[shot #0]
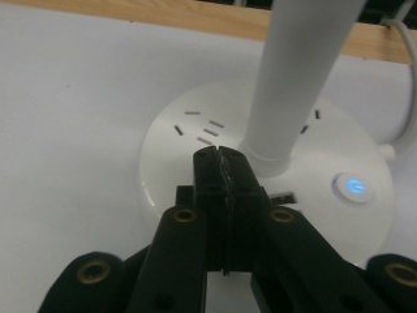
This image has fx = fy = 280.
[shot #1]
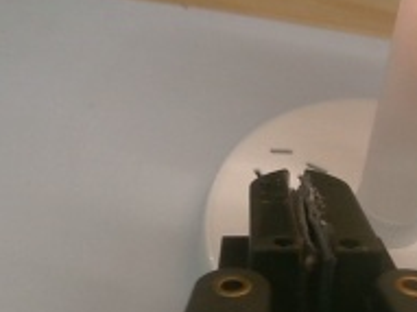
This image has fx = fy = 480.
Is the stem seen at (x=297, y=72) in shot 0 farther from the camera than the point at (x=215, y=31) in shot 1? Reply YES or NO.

NO.

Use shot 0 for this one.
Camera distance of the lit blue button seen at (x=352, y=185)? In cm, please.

Roughly 12.6 centimeters.

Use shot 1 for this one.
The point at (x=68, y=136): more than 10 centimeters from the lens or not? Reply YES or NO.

YES.

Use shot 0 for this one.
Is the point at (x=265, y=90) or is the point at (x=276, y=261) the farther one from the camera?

The point at (x=265, y=90).

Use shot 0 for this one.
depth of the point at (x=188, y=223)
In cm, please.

Roughly 6.9 centimeters.

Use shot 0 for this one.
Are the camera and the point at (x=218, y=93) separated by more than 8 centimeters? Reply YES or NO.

YES.

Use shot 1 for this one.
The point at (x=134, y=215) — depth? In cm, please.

Roughly 19.1 centimeters.

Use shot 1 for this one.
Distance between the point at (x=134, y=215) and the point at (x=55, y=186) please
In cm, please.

Roughly 3.8 centimeters.

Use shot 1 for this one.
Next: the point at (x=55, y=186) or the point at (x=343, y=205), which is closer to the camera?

The point at (x=343, y=205).

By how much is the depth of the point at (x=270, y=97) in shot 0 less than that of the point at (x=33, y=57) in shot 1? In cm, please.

16.9 centimeters.

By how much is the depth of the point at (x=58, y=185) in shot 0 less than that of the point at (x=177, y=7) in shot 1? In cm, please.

14.5 centimeters.

